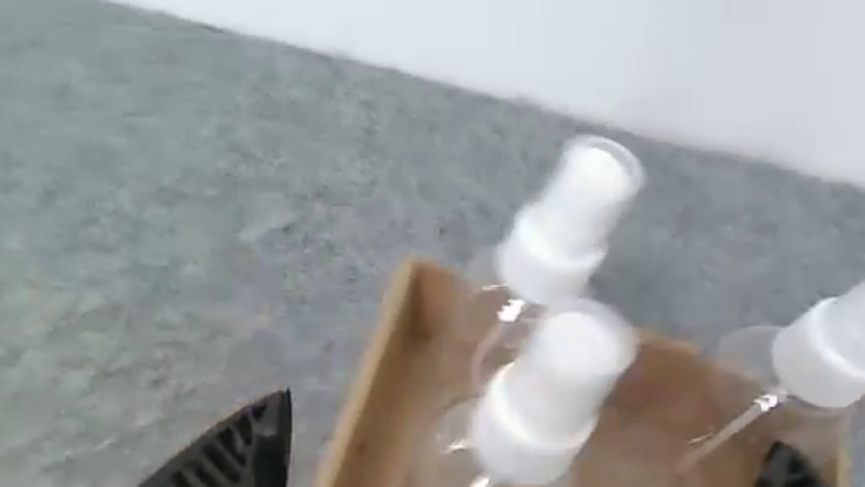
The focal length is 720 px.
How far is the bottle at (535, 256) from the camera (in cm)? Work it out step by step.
Physical span ≈ 2.6 cm
Endpoints: (508, 234), (580, 292)
Apparent span = √((580 − 508)² + (292 − 234)²) = 92 px
Depth = focal length × physical span ÷ apparent span = 720 × 2.6 ÷ 92 = 20.3 cm
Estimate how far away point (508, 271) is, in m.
0.204
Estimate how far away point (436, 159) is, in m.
0.384
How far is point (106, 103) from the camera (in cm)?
38.0
